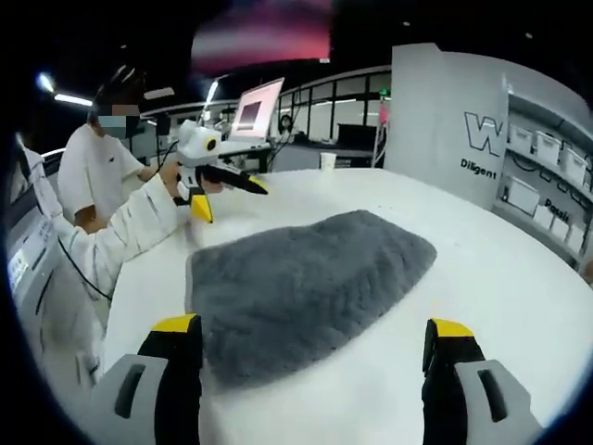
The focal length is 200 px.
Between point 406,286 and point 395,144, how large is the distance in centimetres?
278.0

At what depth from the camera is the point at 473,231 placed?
1.347 ft

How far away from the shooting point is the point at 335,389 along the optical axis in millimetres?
122

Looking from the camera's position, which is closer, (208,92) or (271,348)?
(271,348)

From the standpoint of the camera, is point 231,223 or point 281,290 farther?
point 231,223

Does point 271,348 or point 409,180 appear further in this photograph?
point 409,180

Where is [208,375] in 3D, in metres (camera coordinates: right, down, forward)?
(-0.085, 0.126, 0.120)

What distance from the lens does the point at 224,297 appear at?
0.17 meters

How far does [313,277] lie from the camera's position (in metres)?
0.21

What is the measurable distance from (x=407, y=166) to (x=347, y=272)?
2713mm

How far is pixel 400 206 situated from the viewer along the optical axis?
0.52 metres

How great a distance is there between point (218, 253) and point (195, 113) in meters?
6.87

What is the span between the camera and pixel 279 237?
27.0 cm

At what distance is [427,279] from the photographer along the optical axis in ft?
0.81

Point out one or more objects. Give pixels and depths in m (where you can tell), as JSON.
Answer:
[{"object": "table", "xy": [500, 269]}, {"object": "monitor", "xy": [256, 111], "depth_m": 0.623}]

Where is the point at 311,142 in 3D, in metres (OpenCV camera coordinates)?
(0.071, -1.369, 2.814)

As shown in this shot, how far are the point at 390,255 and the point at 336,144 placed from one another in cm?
292.9

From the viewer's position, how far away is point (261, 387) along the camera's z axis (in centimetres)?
12.0
